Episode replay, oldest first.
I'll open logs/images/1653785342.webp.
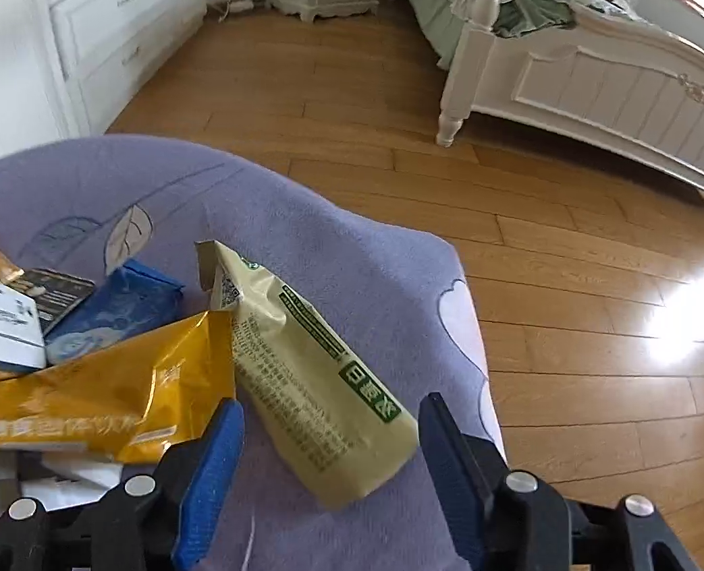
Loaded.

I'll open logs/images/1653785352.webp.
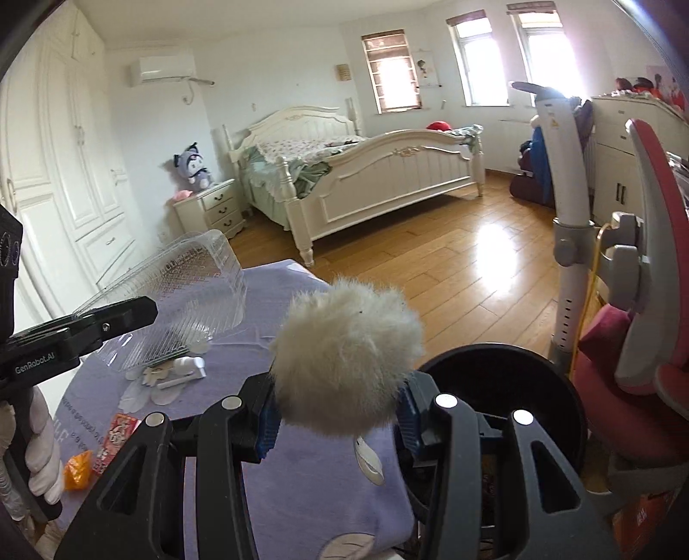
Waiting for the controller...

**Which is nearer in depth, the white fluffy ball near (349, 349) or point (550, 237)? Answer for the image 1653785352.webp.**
white fluffy ball near (349, 349)

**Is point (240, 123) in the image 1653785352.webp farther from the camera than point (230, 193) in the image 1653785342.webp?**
Yep.

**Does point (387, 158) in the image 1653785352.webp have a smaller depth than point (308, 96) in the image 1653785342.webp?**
Nope.

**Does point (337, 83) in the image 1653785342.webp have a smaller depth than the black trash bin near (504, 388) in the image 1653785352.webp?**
Nope.

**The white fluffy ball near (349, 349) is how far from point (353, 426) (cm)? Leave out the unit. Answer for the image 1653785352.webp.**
2.8

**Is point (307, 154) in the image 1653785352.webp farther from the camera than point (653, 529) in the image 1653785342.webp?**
Yep.

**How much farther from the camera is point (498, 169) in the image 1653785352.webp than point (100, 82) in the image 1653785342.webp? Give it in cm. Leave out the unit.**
164.6

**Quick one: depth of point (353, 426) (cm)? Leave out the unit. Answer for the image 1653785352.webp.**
8.2

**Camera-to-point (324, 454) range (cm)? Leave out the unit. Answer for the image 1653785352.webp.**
17.0

